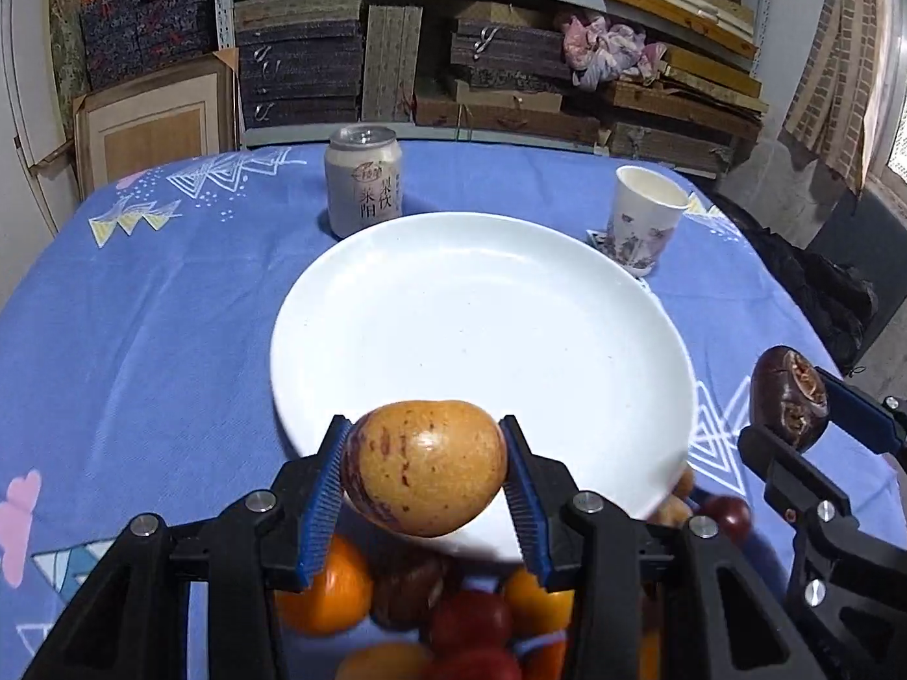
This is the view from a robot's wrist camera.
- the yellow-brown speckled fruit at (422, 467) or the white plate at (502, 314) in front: yellow-brown speckled fruit
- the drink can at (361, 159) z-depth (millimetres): 282
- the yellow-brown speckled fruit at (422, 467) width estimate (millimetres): 42
